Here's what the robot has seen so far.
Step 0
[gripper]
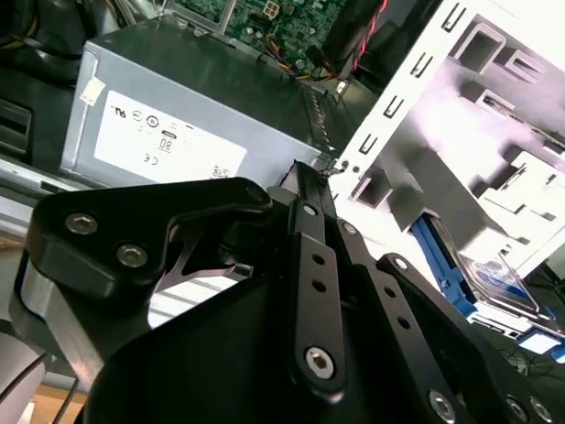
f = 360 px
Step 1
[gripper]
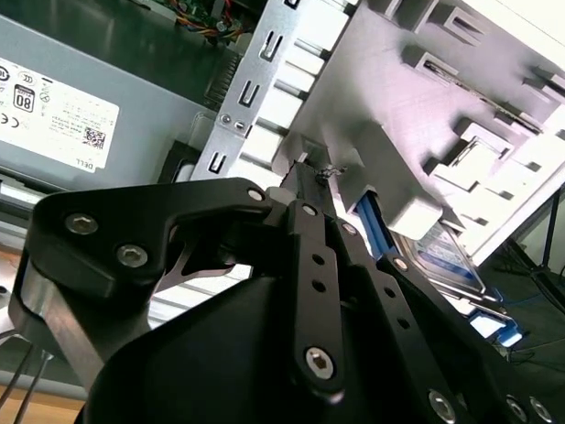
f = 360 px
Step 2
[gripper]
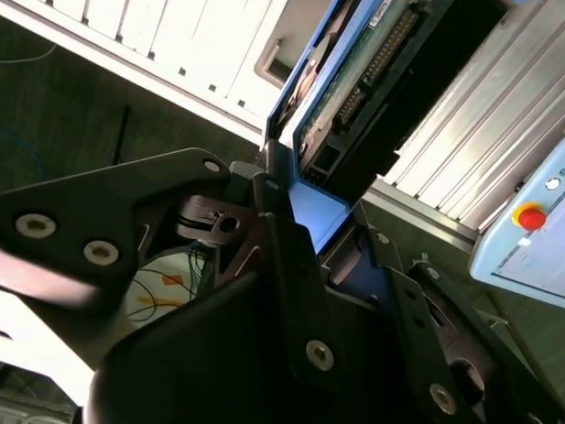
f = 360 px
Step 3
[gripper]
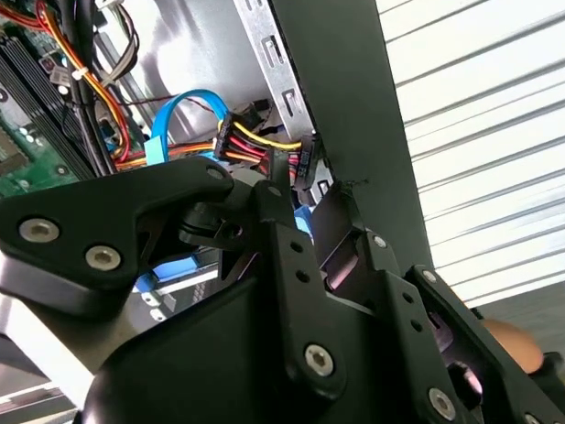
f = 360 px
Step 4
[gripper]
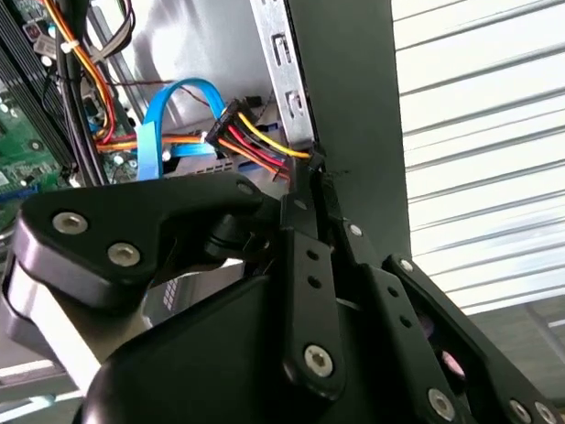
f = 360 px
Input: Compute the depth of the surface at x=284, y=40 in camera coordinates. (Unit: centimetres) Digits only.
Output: 13.4
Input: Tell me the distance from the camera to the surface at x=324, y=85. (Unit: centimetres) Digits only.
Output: 14.1
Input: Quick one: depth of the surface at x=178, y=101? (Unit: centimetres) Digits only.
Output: 31.1
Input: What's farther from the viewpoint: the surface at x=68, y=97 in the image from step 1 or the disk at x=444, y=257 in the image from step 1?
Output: disk at x=444, y=257 in the image from step 1
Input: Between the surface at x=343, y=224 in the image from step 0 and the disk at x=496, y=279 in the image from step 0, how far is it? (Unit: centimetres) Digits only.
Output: 26.9
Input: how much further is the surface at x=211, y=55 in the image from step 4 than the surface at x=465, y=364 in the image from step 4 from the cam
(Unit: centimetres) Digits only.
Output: 19.6
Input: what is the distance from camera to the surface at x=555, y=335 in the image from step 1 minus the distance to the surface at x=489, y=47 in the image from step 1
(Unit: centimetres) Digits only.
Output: 149.8
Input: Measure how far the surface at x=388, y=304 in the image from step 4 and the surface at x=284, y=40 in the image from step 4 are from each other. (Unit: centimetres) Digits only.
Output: 10.1
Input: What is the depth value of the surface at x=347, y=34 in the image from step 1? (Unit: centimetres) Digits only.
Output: 30.0
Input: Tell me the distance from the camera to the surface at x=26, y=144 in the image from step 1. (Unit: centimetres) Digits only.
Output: 18.2
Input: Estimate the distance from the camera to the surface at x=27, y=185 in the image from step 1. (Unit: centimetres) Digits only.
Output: 19.1
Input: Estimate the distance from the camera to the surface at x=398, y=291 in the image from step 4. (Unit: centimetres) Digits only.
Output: 9.6
